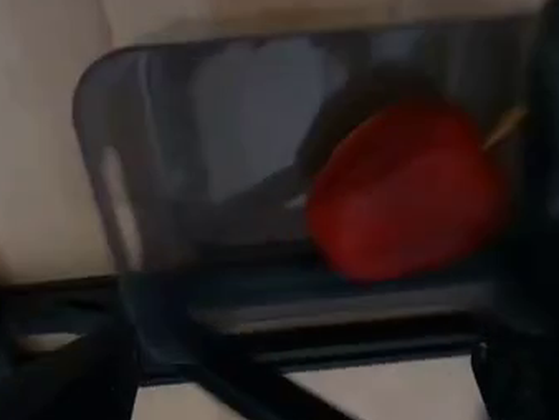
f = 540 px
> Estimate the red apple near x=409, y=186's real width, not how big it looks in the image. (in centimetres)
8.1 centimetres
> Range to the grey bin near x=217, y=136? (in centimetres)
26.5 centimetres
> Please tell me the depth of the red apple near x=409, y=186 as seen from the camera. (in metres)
0.216 metres
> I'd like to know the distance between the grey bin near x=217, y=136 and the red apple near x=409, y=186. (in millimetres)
100 millimetres
